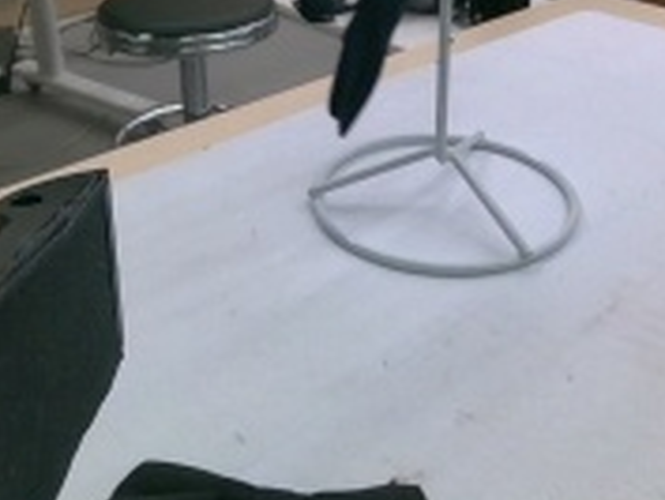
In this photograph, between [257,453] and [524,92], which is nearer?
[257,453]

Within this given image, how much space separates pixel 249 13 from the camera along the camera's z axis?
1.36 metres

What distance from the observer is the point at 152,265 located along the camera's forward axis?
380 mm

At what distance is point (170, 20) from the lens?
132.8 cm

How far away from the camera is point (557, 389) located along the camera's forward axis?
0.31m

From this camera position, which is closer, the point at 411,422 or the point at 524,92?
the point at 411,422

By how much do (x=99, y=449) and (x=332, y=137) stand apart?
0.25m

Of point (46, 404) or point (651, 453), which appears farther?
point (651, 453)

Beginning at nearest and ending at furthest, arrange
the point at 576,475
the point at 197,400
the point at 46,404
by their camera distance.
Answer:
the point at 46,404 → the point at 576,475 → the point at 197,400

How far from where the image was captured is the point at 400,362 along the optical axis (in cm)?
32.5

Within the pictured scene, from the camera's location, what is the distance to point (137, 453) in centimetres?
28.8

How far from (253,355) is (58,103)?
1884mm

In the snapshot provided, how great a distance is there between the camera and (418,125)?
496 millimetres

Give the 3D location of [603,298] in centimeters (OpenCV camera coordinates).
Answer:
(11.8, 2.1, 35.6)

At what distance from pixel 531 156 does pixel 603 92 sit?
118 millimetres

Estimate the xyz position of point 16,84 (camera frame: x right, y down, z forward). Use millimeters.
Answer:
(-830, -436, 2121)

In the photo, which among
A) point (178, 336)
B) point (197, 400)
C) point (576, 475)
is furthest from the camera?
point (178, 336)

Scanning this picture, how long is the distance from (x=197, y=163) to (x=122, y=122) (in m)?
1.53

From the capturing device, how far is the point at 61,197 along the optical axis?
3.56 inches

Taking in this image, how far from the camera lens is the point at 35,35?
6.443ft

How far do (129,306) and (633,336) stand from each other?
21.1 cm

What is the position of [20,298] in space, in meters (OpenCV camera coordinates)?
(-0.028, 0.004, 0.075)

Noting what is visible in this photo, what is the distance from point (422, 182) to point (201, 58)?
1100 millimetres
